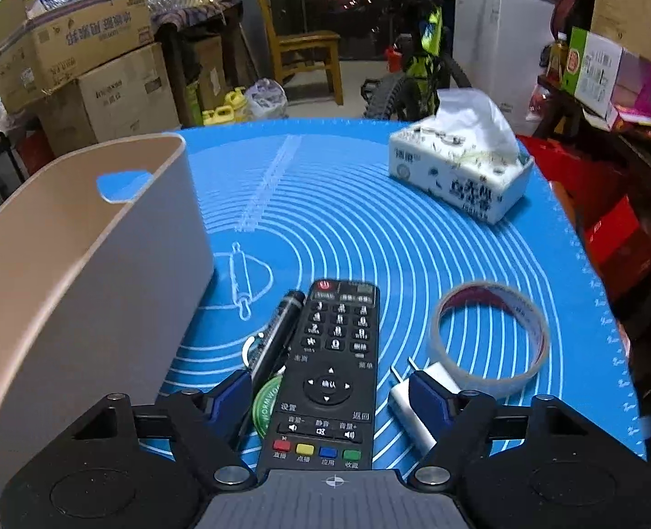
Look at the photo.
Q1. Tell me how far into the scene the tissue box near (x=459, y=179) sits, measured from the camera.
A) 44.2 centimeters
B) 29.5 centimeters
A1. B

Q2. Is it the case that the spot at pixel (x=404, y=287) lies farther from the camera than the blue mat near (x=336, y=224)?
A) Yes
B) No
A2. B

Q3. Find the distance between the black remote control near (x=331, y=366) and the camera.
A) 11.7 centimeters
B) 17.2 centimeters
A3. B

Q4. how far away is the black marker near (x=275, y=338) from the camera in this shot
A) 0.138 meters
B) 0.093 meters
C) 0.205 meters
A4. C

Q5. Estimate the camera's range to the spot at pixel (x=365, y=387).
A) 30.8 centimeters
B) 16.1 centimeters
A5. B

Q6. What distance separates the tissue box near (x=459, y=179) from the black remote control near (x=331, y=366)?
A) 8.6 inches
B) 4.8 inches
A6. A

